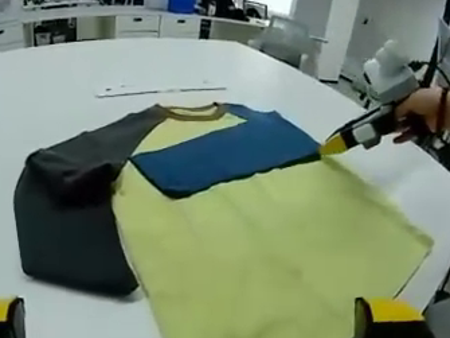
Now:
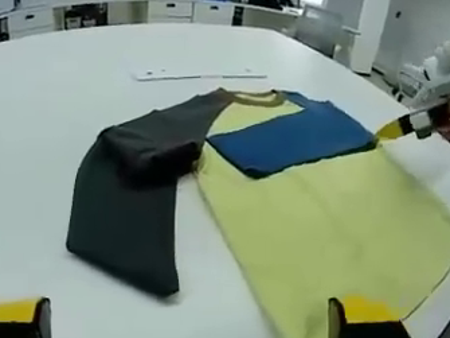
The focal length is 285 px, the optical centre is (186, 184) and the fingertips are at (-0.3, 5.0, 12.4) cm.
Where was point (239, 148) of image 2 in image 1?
[162, 168]
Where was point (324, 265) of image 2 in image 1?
[248, 289]
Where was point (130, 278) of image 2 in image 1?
[88, 288]
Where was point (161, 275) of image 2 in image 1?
[117, 282]
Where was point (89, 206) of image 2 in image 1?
[30, 226]
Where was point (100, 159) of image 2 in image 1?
[31, 182]
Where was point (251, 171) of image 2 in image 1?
[171, 192]
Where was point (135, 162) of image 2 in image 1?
[59, 185]
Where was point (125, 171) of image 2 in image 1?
[53, 193]
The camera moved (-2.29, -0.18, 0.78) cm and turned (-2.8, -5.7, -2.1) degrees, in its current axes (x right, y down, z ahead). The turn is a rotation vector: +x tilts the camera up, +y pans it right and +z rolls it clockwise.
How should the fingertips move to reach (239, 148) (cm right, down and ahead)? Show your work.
Same point in image 1: (162, 168)
Lens distortion: too large to triangulate
Depth by eye ≈ 34.8 cm
Right of the camera ≈ 6.7 cm
Down from the camera ≈ -4.4 cm
Offset = (right, down, depth) - fingertips = (6.7, -4.4, 34.8) - (-0.3, 5.0, 12.4) = (7.0, -9.4, 22.4) cm
Between the fingers? no
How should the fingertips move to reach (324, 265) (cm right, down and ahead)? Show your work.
Same point in image 1: (248, 289)
Lens distortion: too large to triangulate
Depth by eye ≈ 23.2 cm
Right of the camera ≈ 12.7 cm
Down from the camera ≈ 7.5 cm
Offset = (right, down, depth) - fingertips = (12.7, 7.5, 23.2) - (-0.3, 5.0, 12.4) = (13.0, 2.5, 10.8) cm
Between the fingers? no
